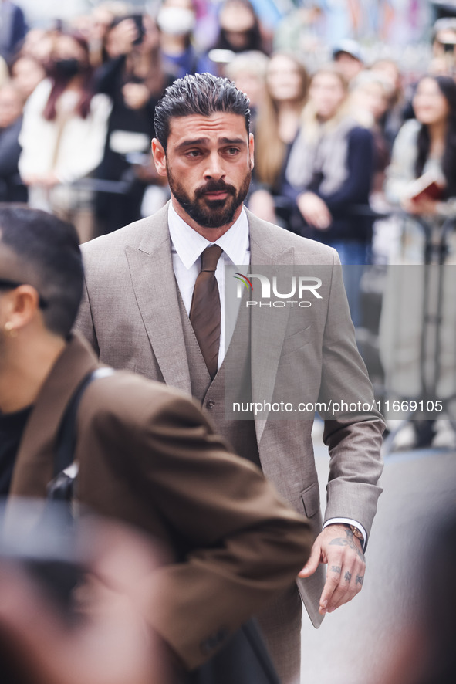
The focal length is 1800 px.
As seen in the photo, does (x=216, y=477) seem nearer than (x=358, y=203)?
Yes

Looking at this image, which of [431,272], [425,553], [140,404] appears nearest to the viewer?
[140,404]

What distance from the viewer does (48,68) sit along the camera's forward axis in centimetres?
1423

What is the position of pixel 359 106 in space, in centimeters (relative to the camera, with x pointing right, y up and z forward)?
(102, 182, 1387)

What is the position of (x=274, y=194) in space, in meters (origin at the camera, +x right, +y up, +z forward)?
(0.34, 1.08, 13.21)

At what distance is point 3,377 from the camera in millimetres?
3307

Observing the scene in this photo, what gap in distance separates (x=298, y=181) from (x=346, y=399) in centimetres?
799

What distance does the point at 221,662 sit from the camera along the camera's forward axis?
3.30 meters

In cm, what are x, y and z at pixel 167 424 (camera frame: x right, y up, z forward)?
(-10, -14, 299)

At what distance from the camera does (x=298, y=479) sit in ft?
16.4

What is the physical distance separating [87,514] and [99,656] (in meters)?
0.26

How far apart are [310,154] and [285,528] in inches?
394

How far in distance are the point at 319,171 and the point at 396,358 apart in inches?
60.8

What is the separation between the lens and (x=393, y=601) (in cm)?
850

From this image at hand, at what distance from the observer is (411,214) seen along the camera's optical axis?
12211 millimetres

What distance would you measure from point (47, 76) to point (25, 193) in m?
0.97

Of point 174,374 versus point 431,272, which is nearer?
point 174,374

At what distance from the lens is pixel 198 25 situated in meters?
15.5

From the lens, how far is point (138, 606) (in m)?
2.96

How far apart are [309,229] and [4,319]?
9.62 metres

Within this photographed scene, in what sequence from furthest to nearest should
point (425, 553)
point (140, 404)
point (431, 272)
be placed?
point (431, 272) > point (425, 553) > point (140, 404)

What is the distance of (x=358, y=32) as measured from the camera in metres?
17.8

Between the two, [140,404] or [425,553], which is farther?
[425,553]
